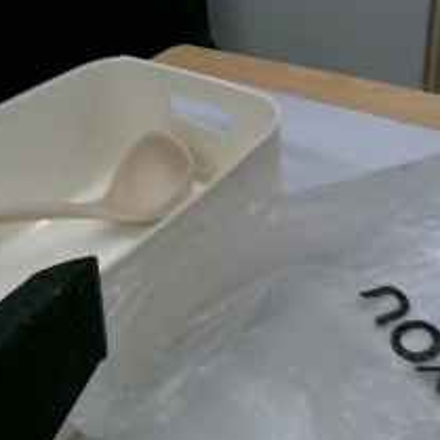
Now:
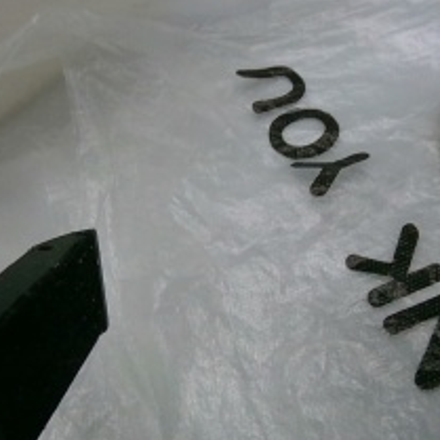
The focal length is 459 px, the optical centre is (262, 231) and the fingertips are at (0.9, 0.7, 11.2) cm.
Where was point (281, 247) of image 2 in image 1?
[422, 436]
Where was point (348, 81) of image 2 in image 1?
out of view
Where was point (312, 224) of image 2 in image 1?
out of view
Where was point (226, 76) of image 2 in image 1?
[350, 297]
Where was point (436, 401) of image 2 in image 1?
out of view
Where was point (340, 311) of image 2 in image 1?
out of view
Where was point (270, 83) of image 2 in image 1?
[383, 300]
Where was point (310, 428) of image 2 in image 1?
out of view
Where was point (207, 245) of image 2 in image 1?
[370, 436]
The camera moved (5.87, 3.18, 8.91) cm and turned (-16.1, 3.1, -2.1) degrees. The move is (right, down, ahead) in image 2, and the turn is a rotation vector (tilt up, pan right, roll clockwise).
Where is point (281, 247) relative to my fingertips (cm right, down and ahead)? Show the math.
Same point in image 1: (422, 436)
Lens distortion: small
Without the rotation = (422, 436) rotated by (16.1, -3.1, 2.1) degrees = (379, 298)
Parallax in x = 379 - 281 = 98 px
Pixels from centre = 379 - 262 = 117 px
Depth = (focal length * move right - pixels from centre * move ahead) / parallax = (459 * 5.87 - 117 * 8.91) / 98 = (2694.33 - 1042.47) / 98 = 1651.86 / 98 = 16.9 cm
Right of the camera = (x - centre x) * depth / focal length = (281 - 262) * 16.9 / 459 = 0.7 cm
Down from the camera = (y - centre y) * depth / focal length = (247 - 231) * 16.9 / 459 = 0.6 cm
Offset = (right, down, depth) - fingertips = (0.7, 0.6, 16.9) - (0.9, 0.7, 11.2) = (-0.2, -0.1, 5.7) cm
Would the fingertips close on that exact spot? no
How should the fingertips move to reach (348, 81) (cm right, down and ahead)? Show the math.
Same point in image 1: out of view, so can't triangulate
Depth by eye ≈ 20.6 cm
Right of the camera = (x - centre x) * depth / focal length = (348 - 262) * 20.6 / 459 = 3.9 cm
Down from the camera = (y - centre y) * depth / focal length = (81 - 231) * 20.6 / 459 = -6.7 cm
Offset = (right, down, depth) - fingertips = (3.9, -6.7, 20.6) - (0.9, 0.7, 11.2) = (3.0, -7.4, 9.4) cm
Would the fingertips close on that exact spot? no
